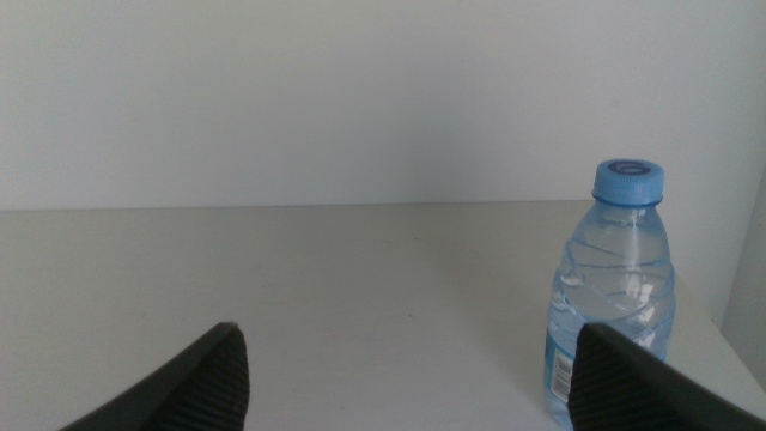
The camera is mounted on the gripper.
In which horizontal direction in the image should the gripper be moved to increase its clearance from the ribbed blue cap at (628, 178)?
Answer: left
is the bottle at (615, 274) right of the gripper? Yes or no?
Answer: Yes.
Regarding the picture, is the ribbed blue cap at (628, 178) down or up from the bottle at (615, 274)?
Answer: up
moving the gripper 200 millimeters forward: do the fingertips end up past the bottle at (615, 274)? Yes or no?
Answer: Yes.
